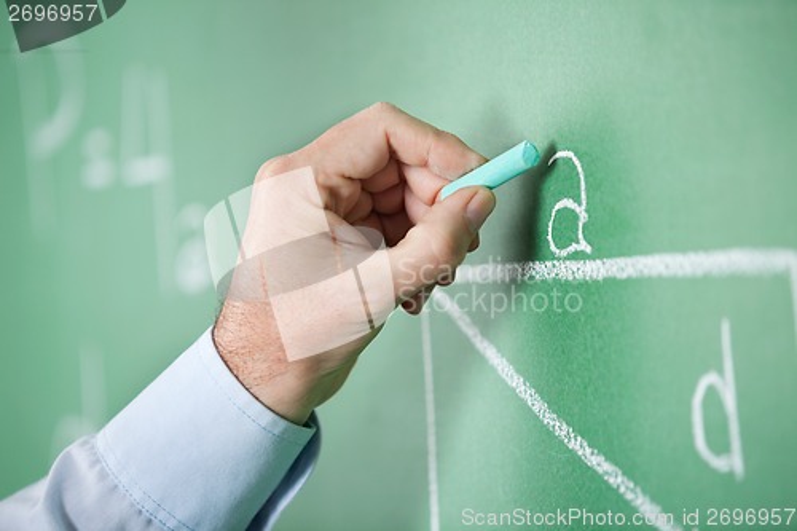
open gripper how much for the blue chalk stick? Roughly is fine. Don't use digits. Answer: One centimetre.
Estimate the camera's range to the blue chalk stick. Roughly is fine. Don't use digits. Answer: Forty-eight centimetres.
